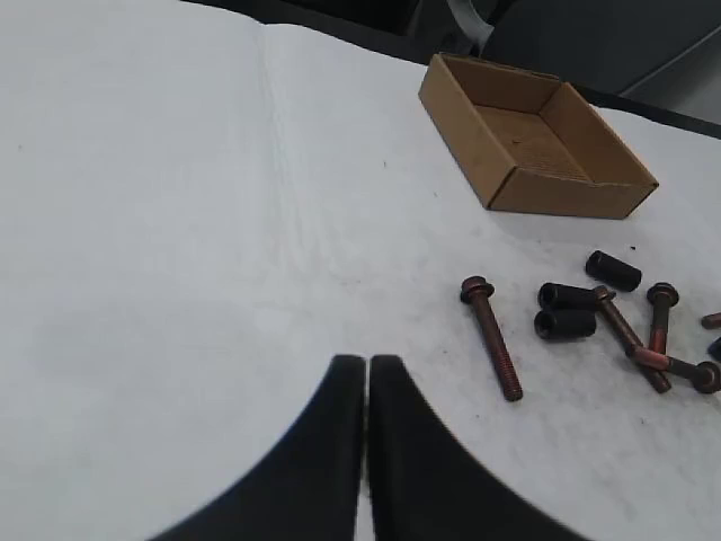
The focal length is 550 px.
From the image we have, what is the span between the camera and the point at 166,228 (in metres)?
0.303

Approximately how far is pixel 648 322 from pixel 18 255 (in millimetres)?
372

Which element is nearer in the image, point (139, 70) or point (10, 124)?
point (10, 124)

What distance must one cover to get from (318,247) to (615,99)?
51.4 cm

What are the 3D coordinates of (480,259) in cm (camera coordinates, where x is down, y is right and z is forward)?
(0.9, 7.8, 36.4)

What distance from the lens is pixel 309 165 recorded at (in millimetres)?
383

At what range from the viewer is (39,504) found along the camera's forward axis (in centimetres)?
19.4

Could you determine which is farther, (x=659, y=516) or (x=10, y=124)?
(x=10, y=124)

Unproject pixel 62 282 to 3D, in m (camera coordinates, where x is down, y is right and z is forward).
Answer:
(0.017, -0.139, 0.261)

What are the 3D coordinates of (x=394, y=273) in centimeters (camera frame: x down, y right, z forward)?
(1.6, 2.0, 32.8)

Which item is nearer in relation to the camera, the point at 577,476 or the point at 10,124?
the point at 577,476

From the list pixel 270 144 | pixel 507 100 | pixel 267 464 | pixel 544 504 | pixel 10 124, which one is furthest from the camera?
pixel 507 100

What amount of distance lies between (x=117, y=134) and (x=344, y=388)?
0.993 ft

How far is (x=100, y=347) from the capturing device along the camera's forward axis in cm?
24.3

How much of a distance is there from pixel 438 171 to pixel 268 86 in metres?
0.151

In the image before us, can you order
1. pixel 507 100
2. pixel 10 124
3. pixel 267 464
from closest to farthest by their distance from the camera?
pixel 267 464, pixel 10 124, pixel 507 100

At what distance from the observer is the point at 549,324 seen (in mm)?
326

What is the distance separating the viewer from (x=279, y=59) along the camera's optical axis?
0.478 m

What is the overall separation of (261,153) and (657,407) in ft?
0.945

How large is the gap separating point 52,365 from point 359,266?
0.527 ft

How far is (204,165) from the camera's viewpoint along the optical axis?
0.350m

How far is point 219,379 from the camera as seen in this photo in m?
0.249

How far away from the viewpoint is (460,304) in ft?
1.071
